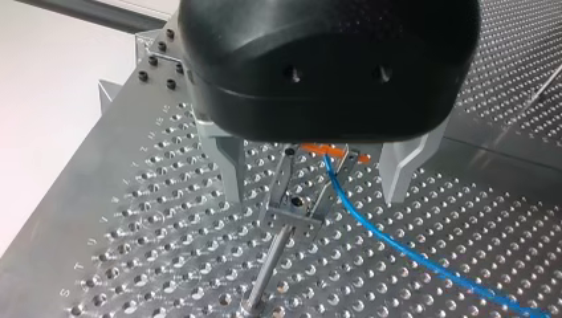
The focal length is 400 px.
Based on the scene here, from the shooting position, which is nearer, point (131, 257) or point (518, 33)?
point (131, 257)

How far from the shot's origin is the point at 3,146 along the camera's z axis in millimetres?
348

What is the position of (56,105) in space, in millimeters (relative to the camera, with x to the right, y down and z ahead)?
(-227, -65, 400)

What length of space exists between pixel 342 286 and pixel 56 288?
8.02 inches

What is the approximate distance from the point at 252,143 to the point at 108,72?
200mm

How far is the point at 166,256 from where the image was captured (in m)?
0.299

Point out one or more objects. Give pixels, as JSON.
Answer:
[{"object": "cable", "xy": [370, 224]}]

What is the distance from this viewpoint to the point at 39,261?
27.5 centimetres

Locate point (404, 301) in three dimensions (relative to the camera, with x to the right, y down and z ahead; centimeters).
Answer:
(9.5, 10.4, 32.3)

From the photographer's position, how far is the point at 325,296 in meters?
0.309

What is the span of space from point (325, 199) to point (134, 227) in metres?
0.181

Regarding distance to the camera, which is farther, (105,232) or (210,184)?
(210,184)

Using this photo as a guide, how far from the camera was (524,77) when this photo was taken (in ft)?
2.101

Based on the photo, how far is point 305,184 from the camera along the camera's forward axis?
0.381m

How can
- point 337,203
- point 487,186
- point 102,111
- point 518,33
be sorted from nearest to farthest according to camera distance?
point 337,203 → point 102,111 → point 487,186 → point 518,33

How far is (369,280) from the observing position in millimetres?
328

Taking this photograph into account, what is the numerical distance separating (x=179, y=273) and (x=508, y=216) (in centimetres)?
33.2

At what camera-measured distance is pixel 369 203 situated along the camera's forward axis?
383mm
